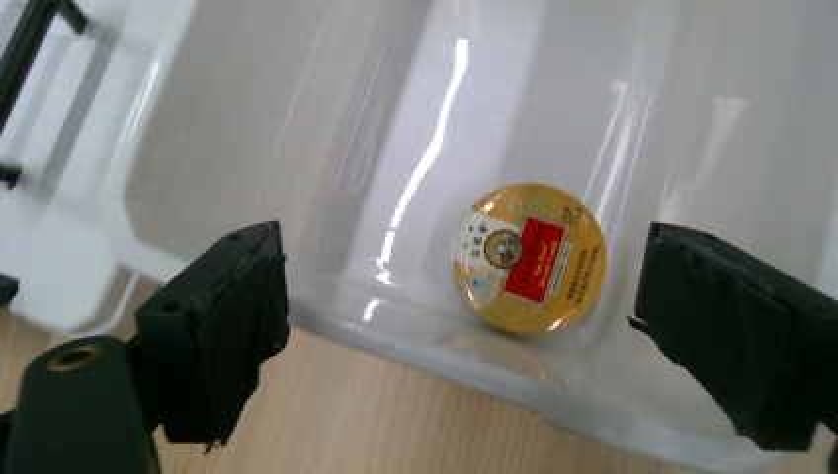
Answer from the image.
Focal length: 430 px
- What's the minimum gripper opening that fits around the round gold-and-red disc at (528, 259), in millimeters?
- ~74 mm
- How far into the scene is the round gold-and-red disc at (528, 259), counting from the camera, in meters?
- ~0.208 m
